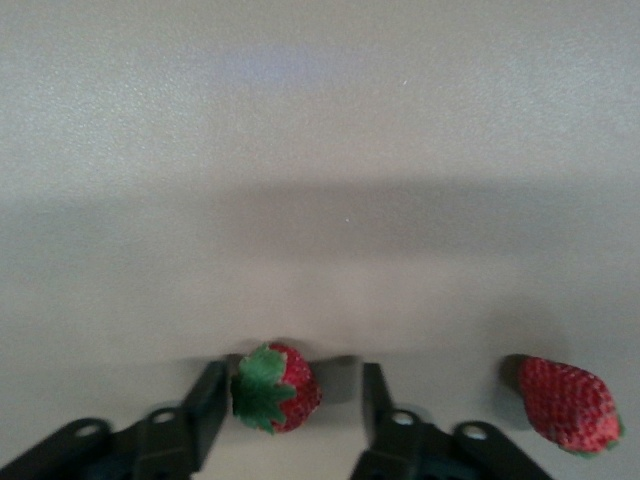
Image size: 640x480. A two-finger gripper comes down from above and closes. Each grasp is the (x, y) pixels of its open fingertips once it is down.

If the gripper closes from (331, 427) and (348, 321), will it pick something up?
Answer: No

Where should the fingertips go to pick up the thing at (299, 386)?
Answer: [[210, 396], [341, 360]]

